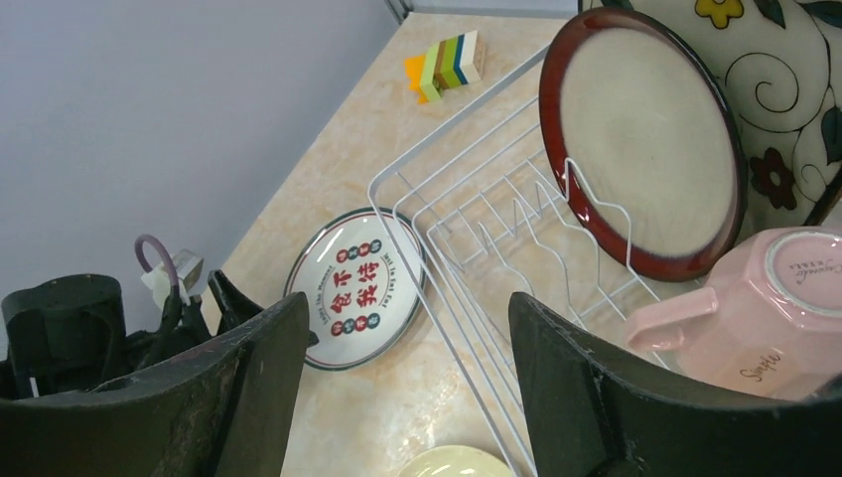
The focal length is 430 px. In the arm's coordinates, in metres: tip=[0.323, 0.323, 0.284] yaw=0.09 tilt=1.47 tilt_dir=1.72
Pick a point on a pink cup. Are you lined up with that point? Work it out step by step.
Pink cup: pixel (750, 330)
Where the gripper would land if lowered vertically: (562, 429)
Offset right in the image ≈ 0.122 m
Offset up in the image ≈ 0.016 m
Image right, in the arm's axes = (cos(yaw), sin(yaw)) = (cos(0.09), sin(0.09)) = (0.996, 0.090)
Image up, in the arm's axes = (-sin(yaw), cos(yaw)) = (-0.090, 0.996)
Move = offset right × image right + offset up × image up = 0.122 × (0.996, 0.090) + 0.016 × (-0.090, 0.996) = (0.120, 0.027) m
Target = tip + move = (0.323, 0.323) + (0.120, 0.027) = (0.443, 0.350) m
Distance to move = √(0.120² + 0.027²) = 0.123 m
Lined up (within 0.02 m)? 0.123 ≥ 0.02, so no
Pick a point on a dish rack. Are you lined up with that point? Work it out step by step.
Dish rack: pixel (481, 201)
Where the gripper would land if lowered vertically: (562, 429)
Offset right in the image ≈ -0.046 m
Offset up in the image ≈ 0.244 m
Image right, in the arm's axes = (cos(yaw), sin(yaw)) = (cos(0.09), sin(0.09)) = (0.996, 0.090)
Image up, in the arm's axes = (-sin(yaw), cos(yaw)) = (-0.090, 0.996)
Move = offset right × image right + offset up × image up = -0.046 × (0.996, 0.090) + 0.244 × (-0.090, 0.996) = (-0.068, 0.239) m
Target = tip + move = (0.323, 0.323) + (-0.068, 0.239) = (0.255, 0.562) m
Distance to move = √((-0.068)² + 0.239²) = 0.248 m
Lined up (within 0.02 m)? 0.248 ≥ 0.02, so no
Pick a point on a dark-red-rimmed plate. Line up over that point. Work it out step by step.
Dark-red-rimmed plate: pixel (635, 113)
Where the gripper would land if lowered vertically: (562, 429)
Offset right in the image ≈ 0.109 m
Offset up in the image ≈ 0.175 m
Image right, in the arm's axes = (cos(yaw), sin(yaw)) = (cos(0.09), sin(0.09)) = (0.996, 0.090)
Image up, in the arm's axes = (-sin(yaw), cos(yaw)) = (-0.090, 0.996)
Move = offset right × image right + offset up × image up = 0.109 × (0.996, 0.090) + 0.175 × (-0.090, 0.996) = (0.093, 0.184) m
Target = tip + move = (0.323, 0.323) + (0.093, 0.184) = (0.416, 0.507) m
Distance to move = √(0.093² + 0.184²) = 0.206 m
Lined up before the move (within 0.02 m)? 0.206 ≥ 0.02, so no
